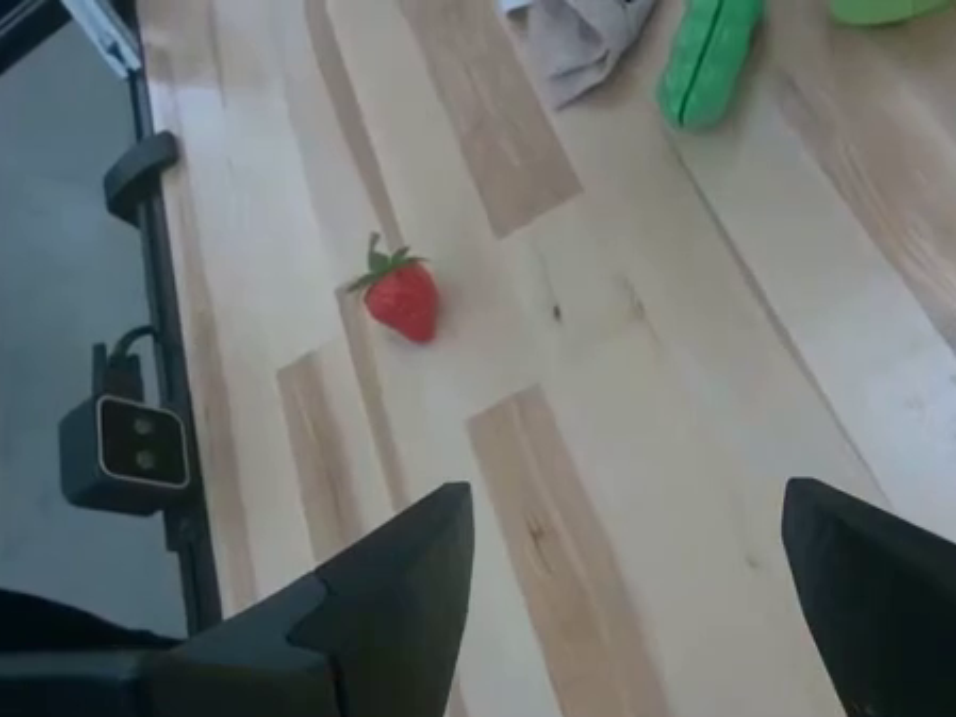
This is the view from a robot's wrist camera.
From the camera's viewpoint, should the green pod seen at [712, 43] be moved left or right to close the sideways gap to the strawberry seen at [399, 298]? left
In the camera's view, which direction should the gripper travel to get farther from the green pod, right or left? left
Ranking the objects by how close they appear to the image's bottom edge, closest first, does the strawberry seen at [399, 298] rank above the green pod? yes
